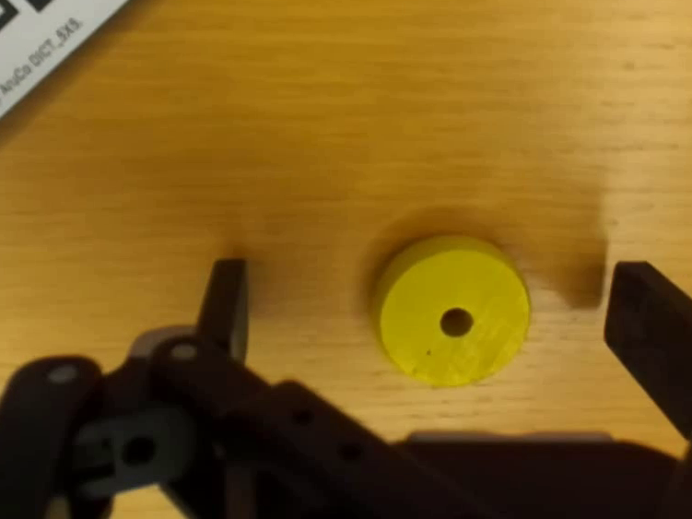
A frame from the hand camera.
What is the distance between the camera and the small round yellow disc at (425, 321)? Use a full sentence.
From the viewpoint of this photo, the small round yellow disc at (425, 321) is 15.6 centimetres away.
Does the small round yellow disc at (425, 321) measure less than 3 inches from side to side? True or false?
true
